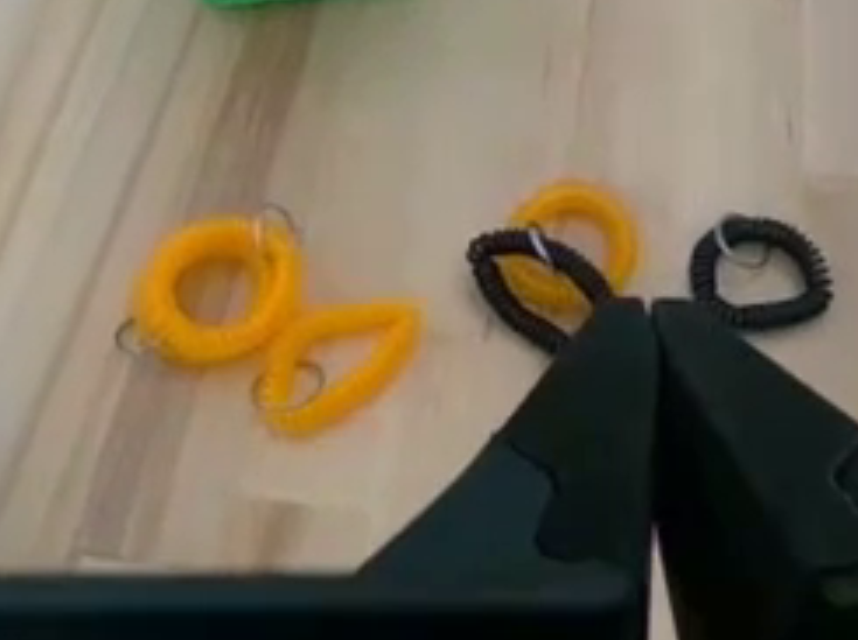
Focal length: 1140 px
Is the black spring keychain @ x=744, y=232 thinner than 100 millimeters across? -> yes
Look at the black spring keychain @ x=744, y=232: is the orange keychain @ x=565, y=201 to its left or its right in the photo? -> left
